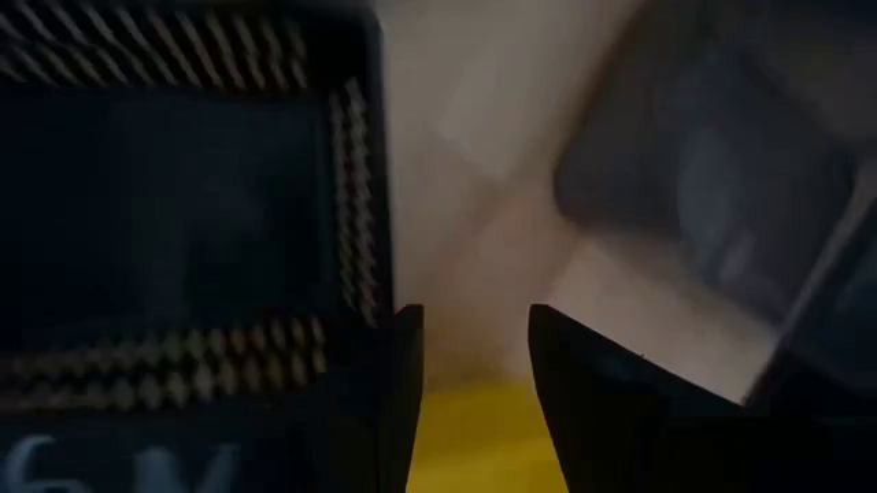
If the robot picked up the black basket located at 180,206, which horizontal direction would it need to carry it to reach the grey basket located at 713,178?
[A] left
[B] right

B

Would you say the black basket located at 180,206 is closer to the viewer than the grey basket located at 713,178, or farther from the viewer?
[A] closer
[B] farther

A

